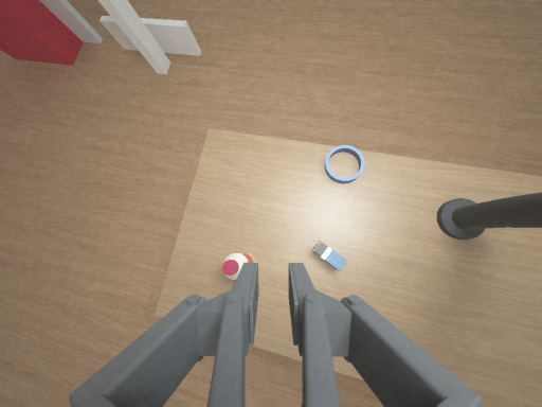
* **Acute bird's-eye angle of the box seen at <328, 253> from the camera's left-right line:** 38 degrees
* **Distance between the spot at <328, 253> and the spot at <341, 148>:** 10 in
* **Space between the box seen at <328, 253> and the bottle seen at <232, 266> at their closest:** 5 in
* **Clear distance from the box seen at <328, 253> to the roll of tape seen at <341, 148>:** 6 in
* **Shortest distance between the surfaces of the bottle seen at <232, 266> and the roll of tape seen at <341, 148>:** 11 in
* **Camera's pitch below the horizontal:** 76 degrees
